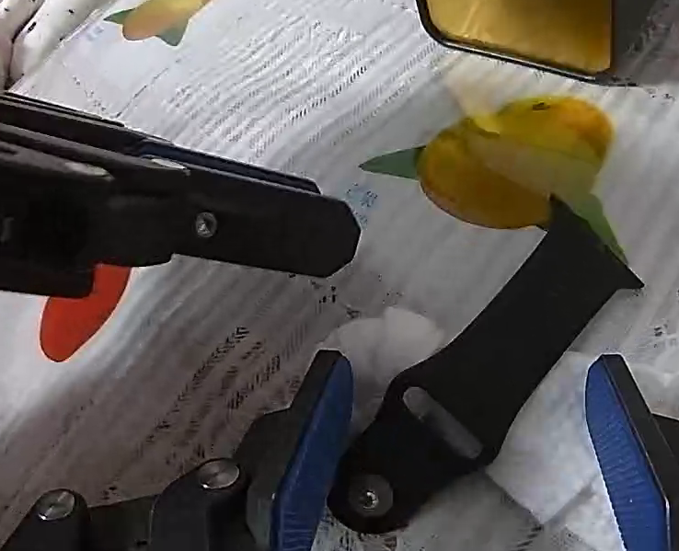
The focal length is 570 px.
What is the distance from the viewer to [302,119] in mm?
207

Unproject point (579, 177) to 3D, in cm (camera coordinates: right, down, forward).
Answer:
(7.0, -2.8, 15.4)

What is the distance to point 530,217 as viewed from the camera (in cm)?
15.2

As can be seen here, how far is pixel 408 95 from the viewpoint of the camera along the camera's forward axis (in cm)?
19.7

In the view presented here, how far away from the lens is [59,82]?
304 millimetres

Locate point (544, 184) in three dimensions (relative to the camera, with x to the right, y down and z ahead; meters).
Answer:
(0.060, -0.027, 0.157)

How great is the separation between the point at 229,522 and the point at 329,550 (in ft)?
0.172

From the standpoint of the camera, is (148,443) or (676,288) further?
(148,443)

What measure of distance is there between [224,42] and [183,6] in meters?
0.073

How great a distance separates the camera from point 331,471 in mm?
105

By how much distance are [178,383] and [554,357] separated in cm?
10.6

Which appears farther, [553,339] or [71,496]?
[553,339]

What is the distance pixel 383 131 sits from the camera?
190 mm

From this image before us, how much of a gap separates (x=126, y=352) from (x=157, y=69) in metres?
0.161

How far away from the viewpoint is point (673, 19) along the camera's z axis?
0.582ft

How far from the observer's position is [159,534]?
2.87 inches

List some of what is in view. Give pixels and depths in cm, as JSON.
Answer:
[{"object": "white soft wad", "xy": [547, 470], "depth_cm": 11.5}]

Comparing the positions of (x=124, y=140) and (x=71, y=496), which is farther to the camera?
(x=124, y=140)
